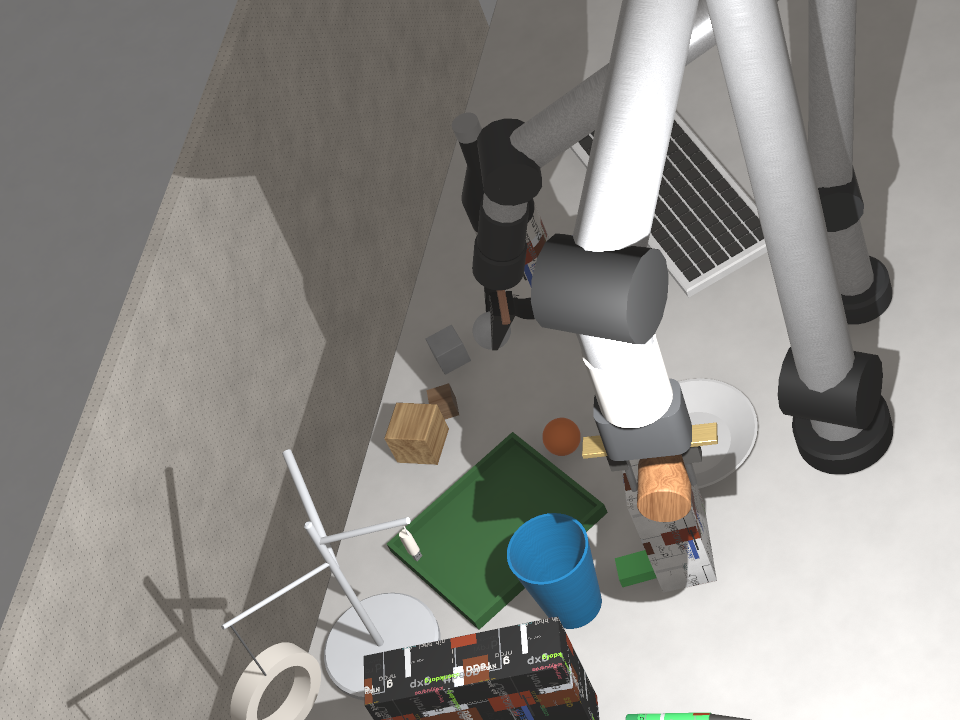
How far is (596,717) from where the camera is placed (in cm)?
239.6

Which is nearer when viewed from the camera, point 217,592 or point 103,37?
point 217,592

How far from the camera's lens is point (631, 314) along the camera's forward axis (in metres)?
1.878

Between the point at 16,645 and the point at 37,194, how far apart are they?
1.830 m

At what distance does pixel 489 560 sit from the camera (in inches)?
101.14

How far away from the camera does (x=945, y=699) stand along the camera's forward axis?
2315mm

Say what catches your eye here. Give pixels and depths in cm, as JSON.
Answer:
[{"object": "cylinder", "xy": [663, 488], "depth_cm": 208.4}, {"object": "block", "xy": [634, 568], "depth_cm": 249.4}]

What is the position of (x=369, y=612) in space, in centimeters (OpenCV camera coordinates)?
(-12.0, 27.4, 255.8)

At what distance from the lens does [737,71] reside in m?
2.110

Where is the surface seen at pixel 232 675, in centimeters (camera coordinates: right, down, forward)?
(-31.7, 40.4, 301.4)

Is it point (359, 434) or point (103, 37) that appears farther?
point (103, 37)

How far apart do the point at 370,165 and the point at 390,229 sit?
117 mm

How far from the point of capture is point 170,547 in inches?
112.46

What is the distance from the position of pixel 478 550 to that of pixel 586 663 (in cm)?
19.9

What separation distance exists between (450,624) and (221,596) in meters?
0.538

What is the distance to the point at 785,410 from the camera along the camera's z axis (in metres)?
2.470

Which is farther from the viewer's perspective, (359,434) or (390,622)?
(359,434)

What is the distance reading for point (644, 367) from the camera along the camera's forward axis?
1956 millimetres
